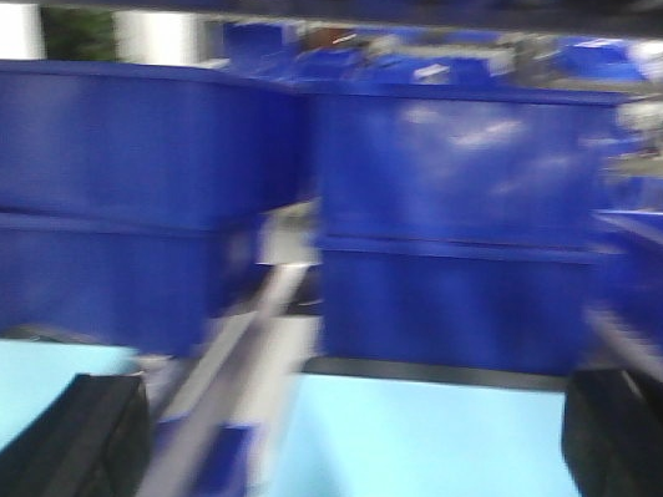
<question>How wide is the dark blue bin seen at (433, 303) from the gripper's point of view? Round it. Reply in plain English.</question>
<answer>Roughly 0.14m.</answer>
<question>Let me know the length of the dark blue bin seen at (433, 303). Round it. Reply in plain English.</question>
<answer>My estimate is 0.30m.</answer>
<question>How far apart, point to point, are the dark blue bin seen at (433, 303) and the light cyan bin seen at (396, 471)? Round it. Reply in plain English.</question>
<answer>Around 0.27m, point to point.</answer>
